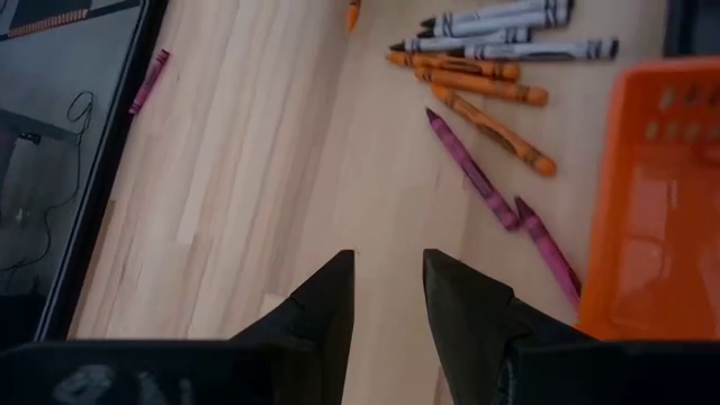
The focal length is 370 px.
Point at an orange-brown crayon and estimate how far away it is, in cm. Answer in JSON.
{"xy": [501, 71], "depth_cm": 21.5}
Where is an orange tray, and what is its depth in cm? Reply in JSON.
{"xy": [650, 291], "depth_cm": 16.4}
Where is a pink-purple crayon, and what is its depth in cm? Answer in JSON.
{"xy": [496, 201], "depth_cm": 20.1}
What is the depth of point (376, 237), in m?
0.236
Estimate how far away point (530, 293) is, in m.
0.188
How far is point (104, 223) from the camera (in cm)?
38.9
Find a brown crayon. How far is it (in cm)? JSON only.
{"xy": [513, 144], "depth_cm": 20.2}
